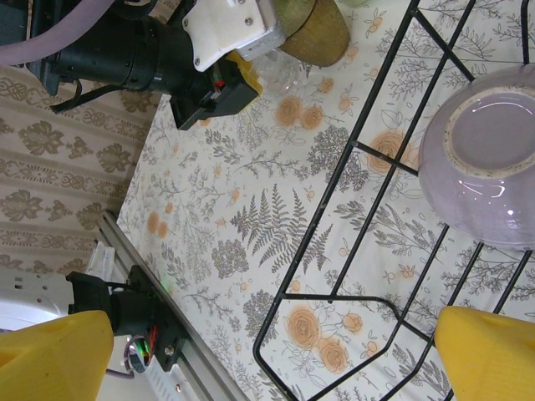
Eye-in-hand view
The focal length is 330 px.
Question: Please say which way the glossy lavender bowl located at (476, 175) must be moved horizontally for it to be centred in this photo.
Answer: left

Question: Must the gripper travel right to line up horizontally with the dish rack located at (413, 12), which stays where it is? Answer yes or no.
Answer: yes

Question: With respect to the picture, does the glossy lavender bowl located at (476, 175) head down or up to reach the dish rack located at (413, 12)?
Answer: up

